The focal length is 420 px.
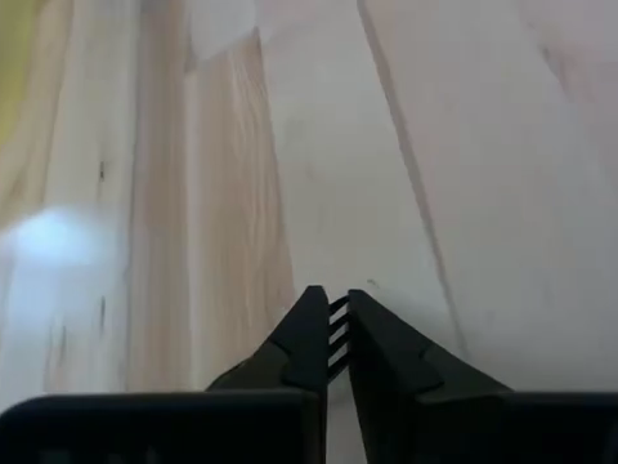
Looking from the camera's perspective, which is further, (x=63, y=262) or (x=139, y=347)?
(x=63, y=262)

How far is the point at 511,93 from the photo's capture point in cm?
10.4

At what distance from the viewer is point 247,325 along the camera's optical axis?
122mm

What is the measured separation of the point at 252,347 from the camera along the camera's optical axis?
0.118 meters

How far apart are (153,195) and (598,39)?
0.145 m

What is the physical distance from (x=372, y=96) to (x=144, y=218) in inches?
3.76

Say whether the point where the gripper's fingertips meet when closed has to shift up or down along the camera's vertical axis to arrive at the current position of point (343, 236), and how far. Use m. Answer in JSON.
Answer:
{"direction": "up", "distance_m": 0.019}

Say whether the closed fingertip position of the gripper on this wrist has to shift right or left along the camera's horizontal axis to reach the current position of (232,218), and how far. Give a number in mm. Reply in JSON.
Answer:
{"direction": "left", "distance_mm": 33}

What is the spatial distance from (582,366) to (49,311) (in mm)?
186

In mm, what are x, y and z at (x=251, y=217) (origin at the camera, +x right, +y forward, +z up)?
(-18, 133, 5)

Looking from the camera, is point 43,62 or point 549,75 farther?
point 43,62

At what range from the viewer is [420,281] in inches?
3.99

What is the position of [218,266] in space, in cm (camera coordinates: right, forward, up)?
(-2.9, 13.3, -1.1)

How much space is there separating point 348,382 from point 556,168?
69mm

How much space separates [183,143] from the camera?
160 millimetres

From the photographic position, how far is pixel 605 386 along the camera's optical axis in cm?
7.9

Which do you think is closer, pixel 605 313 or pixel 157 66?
pixel 605 313

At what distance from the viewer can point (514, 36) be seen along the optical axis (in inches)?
4.24

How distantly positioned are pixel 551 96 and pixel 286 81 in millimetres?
81

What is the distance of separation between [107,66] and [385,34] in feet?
0.490

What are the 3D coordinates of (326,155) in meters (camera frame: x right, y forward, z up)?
(0.005, 0.125, 0.023)

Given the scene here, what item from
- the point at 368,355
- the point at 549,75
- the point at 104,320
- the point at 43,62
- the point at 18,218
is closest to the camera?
the point at 368,355

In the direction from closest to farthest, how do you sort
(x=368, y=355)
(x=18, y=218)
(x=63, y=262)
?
1. (x=368, y=355)
2. (x=63, y=262)
3. (x=18, y=218)

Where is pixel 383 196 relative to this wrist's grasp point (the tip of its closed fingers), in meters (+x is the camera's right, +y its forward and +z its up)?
(0.012, 0.003, 0.030)

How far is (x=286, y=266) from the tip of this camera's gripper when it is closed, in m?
0.021

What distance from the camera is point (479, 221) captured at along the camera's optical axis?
3.89 inches

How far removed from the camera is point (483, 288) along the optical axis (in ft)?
0.308
